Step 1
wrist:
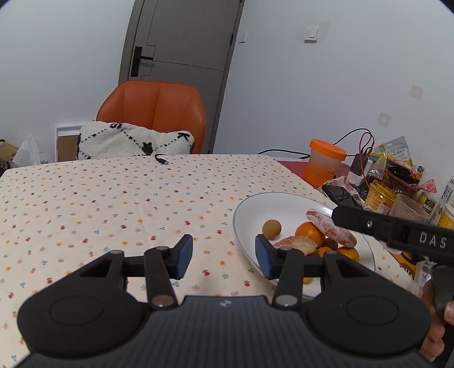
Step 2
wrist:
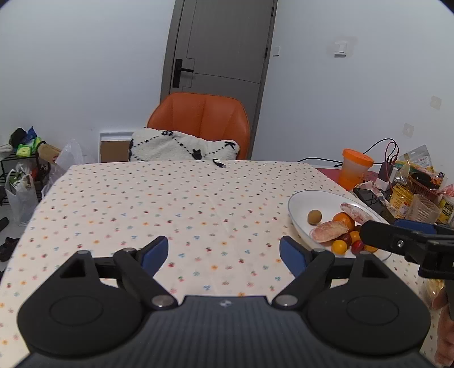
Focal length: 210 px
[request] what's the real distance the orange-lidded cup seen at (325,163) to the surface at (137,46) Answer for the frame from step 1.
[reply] 150.1 cm
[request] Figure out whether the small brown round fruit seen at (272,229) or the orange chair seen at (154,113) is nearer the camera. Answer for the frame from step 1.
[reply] the small brown round fruit
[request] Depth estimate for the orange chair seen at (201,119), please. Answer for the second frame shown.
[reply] 98.0 cm
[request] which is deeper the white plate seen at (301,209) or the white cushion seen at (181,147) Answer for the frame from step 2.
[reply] the white cushion
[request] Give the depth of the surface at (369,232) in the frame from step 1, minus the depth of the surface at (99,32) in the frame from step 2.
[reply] -92.7 cm
